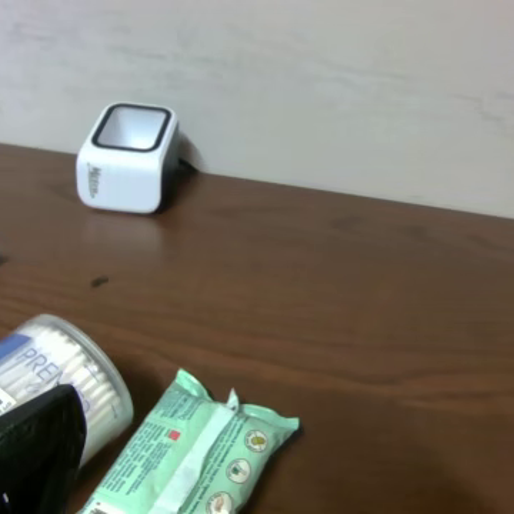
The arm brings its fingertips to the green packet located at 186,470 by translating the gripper 6.2 cm left, 12.1 cm down and 9.2 cm forward.
